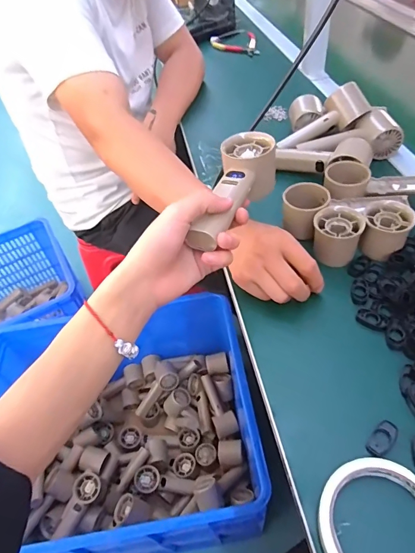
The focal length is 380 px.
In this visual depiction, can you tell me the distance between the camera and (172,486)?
34.17 inches

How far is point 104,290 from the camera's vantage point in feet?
1.037

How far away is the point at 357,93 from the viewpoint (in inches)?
23.00

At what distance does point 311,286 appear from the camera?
1.350ft

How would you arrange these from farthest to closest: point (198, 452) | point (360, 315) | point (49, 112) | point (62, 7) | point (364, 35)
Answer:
1. point (364, 35)
2. point (198, 452)
3. point (49, 112)
4. point (62, 7)
5. point (360, 315)

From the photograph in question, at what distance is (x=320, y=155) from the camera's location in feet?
1.804

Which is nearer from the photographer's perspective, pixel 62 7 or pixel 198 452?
pixel 62 7

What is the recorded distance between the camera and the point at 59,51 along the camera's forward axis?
0.588m

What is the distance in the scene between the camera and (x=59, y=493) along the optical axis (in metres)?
0.827

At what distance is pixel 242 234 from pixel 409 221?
19.5 centimetres

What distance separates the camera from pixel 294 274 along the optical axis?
394 millimetres

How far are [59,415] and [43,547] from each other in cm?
49.0

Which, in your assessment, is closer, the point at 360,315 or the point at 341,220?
the point at 360,315

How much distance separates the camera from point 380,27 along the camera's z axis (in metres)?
2.080

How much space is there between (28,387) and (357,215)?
381 mm

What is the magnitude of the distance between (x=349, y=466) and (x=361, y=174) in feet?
1.161

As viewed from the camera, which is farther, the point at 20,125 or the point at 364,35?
the point at 364,35

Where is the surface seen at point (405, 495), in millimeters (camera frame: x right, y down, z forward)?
(157, 173, 295)

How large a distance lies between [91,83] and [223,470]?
847 mm

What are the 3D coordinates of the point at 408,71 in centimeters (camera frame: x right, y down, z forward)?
(112.0, -114.1, 209.0)

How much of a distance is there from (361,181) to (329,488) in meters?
0.365

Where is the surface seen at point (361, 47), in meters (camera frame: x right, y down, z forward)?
(0.900, -1.334, 2.188)

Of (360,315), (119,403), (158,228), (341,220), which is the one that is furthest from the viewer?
(119,403)
